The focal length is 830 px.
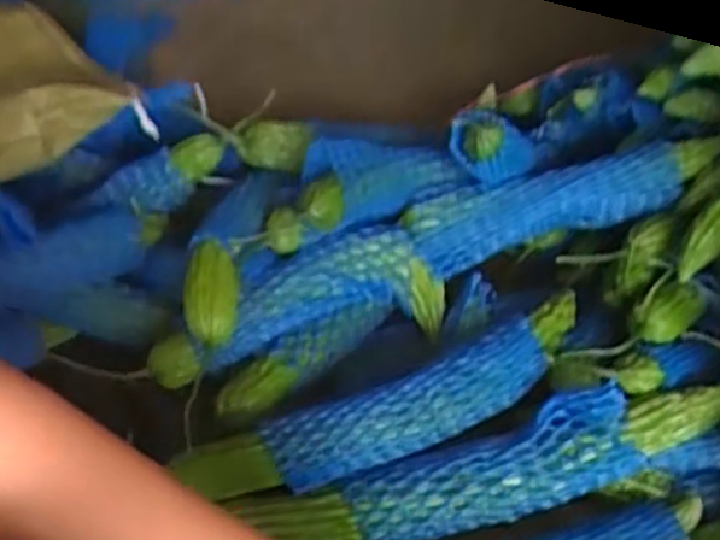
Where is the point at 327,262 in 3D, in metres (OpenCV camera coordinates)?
(-0.028, -0.007, 0.719)

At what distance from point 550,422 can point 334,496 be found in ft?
0.560

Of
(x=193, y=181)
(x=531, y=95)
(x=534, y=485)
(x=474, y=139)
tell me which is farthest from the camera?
(x=531, y=95)

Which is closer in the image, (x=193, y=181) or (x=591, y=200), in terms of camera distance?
(x=591, y=200)

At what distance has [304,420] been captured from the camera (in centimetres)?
63.0

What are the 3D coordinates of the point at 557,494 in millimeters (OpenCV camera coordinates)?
(148, 168, 626)

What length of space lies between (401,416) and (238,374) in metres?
0.141

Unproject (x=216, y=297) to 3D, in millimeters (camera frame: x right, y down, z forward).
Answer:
(-114, 21, 656)

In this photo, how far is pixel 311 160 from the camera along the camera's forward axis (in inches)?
27.20

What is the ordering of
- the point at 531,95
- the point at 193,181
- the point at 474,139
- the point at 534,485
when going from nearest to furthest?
the point at 534,485, the point at 474,139, the point at 193,181, the point at 531,95

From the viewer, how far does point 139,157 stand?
78.5 centimetres

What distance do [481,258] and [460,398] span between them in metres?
0.153

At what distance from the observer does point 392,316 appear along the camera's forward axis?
2.527 ft

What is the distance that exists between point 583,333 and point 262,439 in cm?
28.1

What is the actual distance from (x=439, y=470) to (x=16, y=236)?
0.386 meters

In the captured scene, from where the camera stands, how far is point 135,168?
0.784 meters

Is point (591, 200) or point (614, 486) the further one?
point (591, 200)

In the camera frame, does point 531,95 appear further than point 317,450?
Yes

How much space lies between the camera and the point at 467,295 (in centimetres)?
72.0

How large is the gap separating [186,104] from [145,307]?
0.608ft

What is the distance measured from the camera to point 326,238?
28.12 inches

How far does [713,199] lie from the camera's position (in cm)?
68.2

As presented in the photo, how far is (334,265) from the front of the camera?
71.7cm
